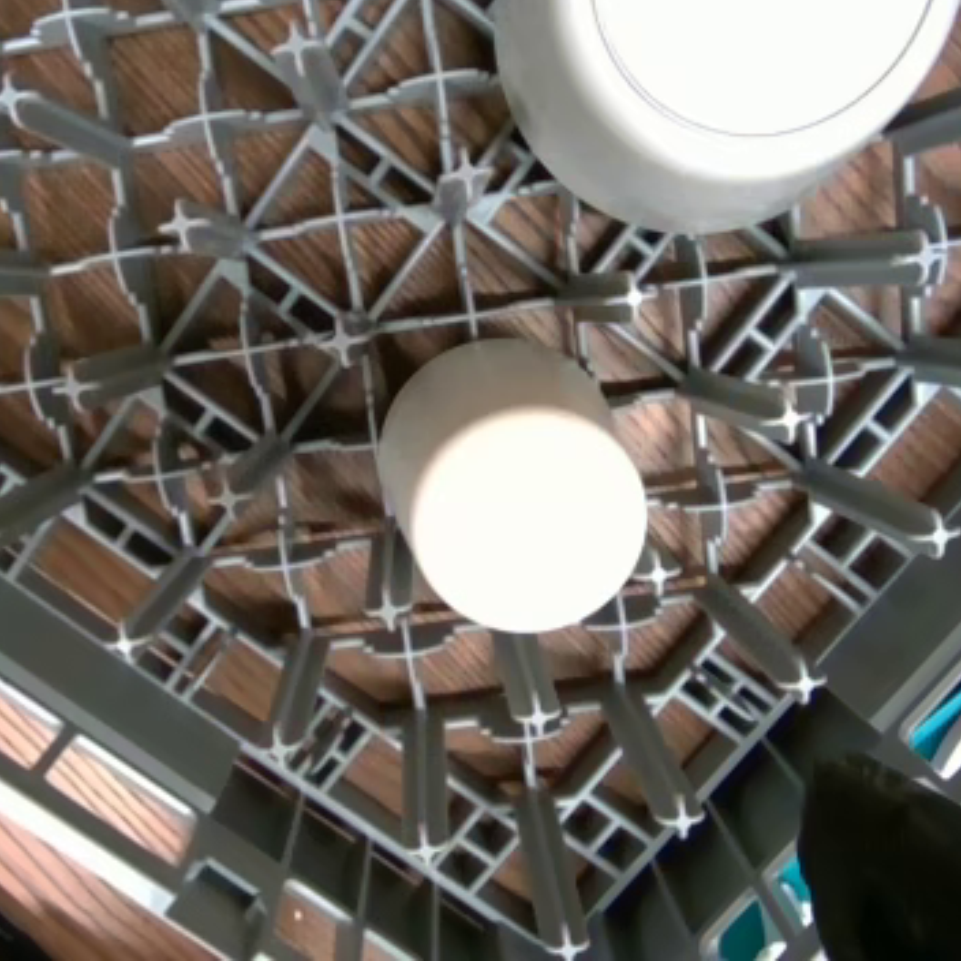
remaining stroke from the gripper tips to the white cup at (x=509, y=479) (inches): 5
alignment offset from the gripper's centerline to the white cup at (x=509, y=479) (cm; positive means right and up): [+3, -2]
